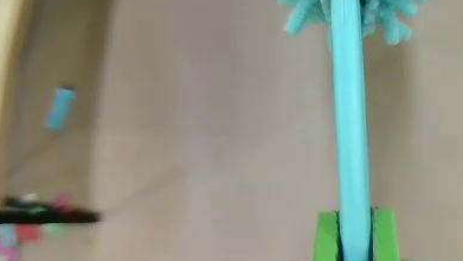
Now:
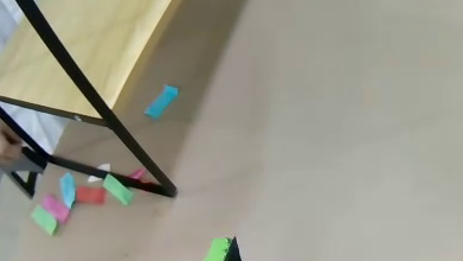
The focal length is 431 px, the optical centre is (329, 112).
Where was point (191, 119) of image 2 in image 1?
[95, 123]
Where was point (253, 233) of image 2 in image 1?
[188, 248]
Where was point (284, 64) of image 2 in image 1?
[182, 31]
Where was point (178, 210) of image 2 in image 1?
[109, 234]
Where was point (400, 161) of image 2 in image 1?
[334, 137]
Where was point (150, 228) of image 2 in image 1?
[89, 258]
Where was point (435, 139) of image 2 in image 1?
[373, 100]
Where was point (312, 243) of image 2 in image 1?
[250, 251]
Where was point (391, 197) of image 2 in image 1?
[329, 184]
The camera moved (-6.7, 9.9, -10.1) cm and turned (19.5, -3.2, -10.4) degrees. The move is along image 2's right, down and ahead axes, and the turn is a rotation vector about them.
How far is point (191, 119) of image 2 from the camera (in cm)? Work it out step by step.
Match in image 1: (95, 123)
Lens distortion: too large to triangulate
Estimated depth ≈ 50.3 cm
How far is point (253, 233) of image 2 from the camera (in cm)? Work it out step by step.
Match in image 1: (188, 248)
Lens distortion: too large to triangulate
Estimated depth ≈ 42.5 cm
